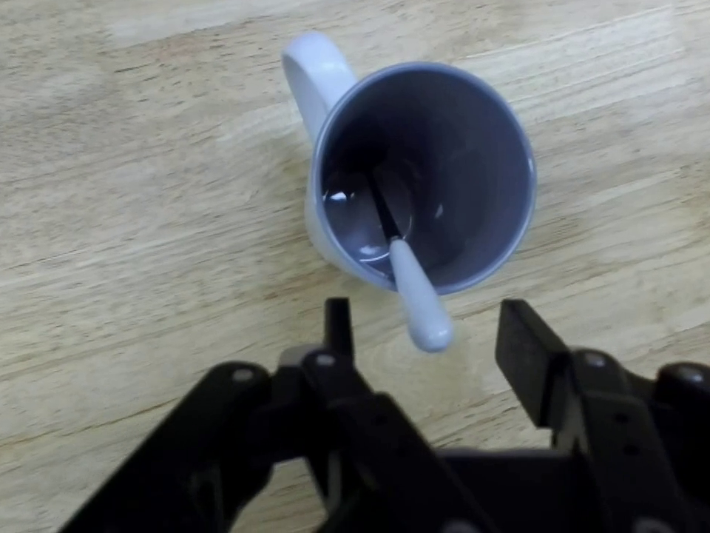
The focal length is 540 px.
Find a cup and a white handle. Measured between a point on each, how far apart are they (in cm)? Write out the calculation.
Cup: pixel (421, 113), depth: about 23.2 cm
White handle: pixel (319, 75), depth: about 21.3 cm
Offset across the image: about 4.4 cm
Depth offset = 23.2 - 21.3 = 1.9 cm
Total distance = sqrt(offset across the image^2 + depth offset^2) = sqrt(4.4^2 + 1.9^2) = 4.8 cm
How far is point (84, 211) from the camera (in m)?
0.301
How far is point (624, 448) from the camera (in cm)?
8.9
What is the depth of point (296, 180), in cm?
31.7
